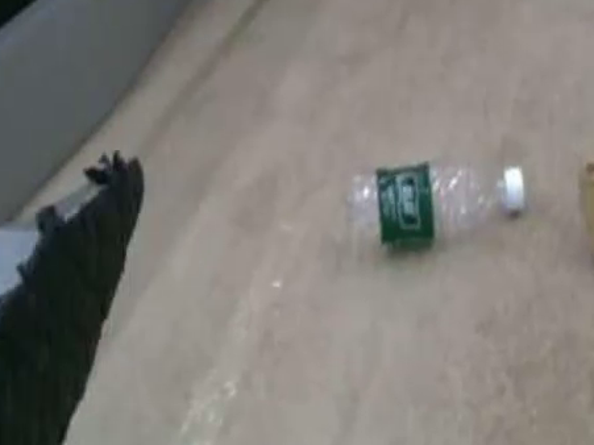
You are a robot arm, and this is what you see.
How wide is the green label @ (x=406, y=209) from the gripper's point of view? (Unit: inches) 2.0 in
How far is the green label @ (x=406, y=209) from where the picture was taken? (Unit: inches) 25.0 in
